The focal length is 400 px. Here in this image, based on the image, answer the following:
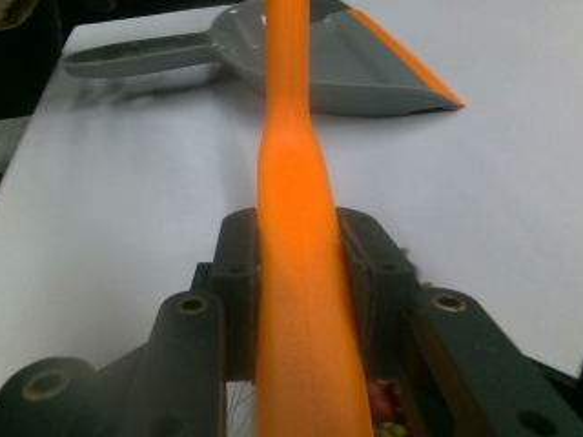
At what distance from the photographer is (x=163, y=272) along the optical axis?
0.18 metres

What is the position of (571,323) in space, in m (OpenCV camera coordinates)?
(0.105, 0.040, 0.157)

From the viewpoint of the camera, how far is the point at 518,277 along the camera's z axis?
0.565 feet

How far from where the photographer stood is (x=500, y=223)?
19.4 centimetres

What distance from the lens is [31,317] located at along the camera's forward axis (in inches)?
6.50

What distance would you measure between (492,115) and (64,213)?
26.2 centimetres

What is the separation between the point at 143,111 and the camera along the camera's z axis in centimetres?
27.9

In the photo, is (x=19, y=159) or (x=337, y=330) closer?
(x=337, y=330)

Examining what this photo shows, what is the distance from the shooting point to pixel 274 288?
0.277ft

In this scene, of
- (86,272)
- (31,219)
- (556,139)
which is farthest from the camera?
(556,139)

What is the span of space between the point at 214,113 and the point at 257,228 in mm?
197

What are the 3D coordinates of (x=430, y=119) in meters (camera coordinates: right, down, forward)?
(0.087, -0.063, 0.256)

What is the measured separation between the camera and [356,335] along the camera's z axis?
0.08 metres

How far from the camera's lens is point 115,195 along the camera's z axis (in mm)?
217

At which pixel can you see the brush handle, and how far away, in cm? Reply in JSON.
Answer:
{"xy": [297, 137], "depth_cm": 10.8}

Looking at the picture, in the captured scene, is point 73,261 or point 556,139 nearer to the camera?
point 73,261

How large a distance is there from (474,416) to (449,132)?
22.3 cm

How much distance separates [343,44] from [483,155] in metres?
0.16
